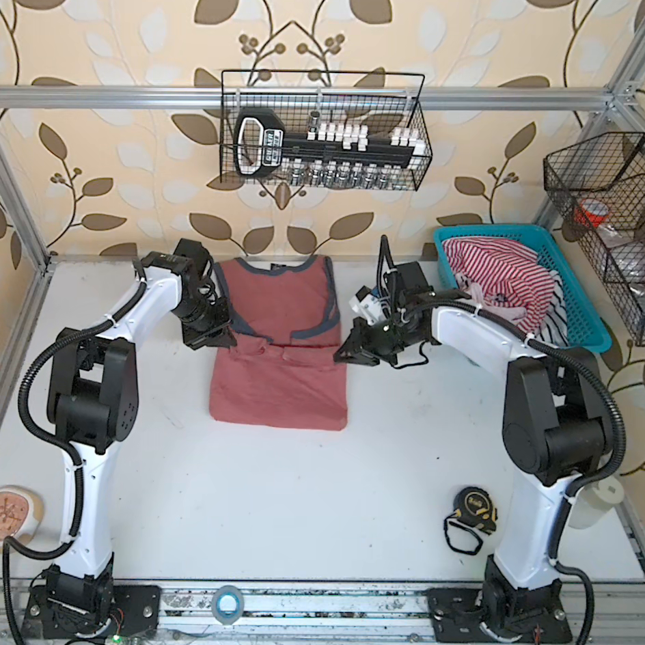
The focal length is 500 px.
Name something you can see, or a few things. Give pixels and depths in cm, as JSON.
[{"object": "aluminium base rail", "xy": [639, 618], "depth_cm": 76.6}, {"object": "black tape measure", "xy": [473, 506], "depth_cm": 83.1}]
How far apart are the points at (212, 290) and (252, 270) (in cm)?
31.8
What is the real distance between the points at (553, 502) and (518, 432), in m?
0.097
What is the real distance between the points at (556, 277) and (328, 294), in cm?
47.6
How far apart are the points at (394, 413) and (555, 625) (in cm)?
39.1
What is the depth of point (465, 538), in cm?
82.8
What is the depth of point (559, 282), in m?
1.053
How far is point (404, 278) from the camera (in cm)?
81.3
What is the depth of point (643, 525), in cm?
88.3
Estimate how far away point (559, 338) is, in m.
1.047
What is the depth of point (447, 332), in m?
0.691
